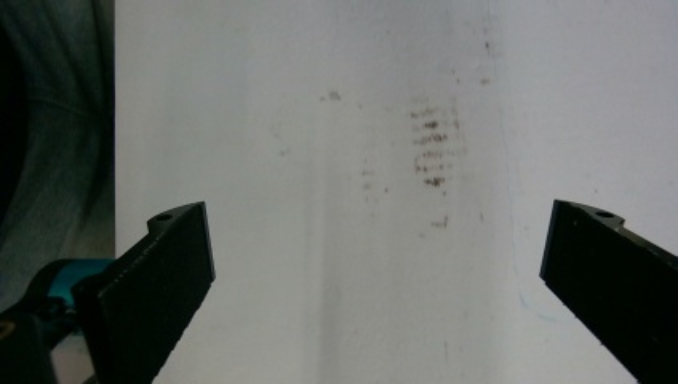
Input: Give the depth of pixel <422, 143> relative to the camera.
1: 0.28 m
2: 0.15 m
Output: 1
Input: Please give distance of pixel <658, 50> from pixel <422, 143>.
1: 0.42 m
2: 0.13 m
3: 0.24 m
4: 0.75 m
Output: 3
Input: Distance of pixel <205, 365> from the lens?
1: 0.44 m
2: 0.13 m
3: 0.81 m
4: 0.24 m
Output: 4
Input: Camera-to-pixel <578, 181> range?
1: 0.19 m
2: 0.13 m
3: 0.29 m
Output: 3
Input: How far from the camera would you say pixel <51, 240> is?
1: 0.32 m
2: 0.19 m
Output: 1
Input: How far do you reckon pixel <117, 111> is from pixel <424, 127>?
1: 0.99 m
2: 0.23 m
3: 0.48 m
4: 0.11 m
Output: 2
